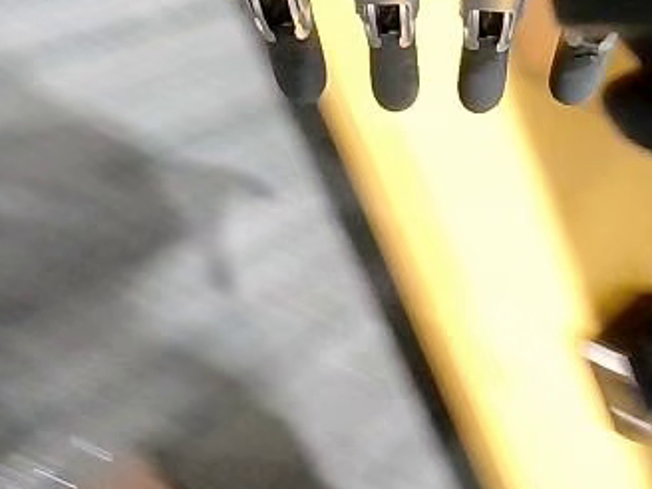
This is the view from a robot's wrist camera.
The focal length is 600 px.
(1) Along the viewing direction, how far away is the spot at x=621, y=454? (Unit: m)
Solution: Approx. 0.512 meters.
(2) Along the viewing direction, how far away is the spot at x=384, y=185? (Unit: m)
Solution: Approx. 0.441 meters.
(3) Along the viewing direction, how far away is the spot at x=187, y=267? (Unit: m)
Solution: Approx. 0.561 meters.
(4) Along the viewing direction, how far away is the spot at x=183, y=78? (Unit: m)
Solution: Approx. 0.561 meters.
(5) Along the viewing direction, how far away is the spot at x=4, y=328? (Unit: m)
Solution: Approx. 0.511 meters.
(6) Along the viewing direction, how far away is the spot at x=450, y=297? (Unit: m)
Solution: Approx. 0.443 meters.
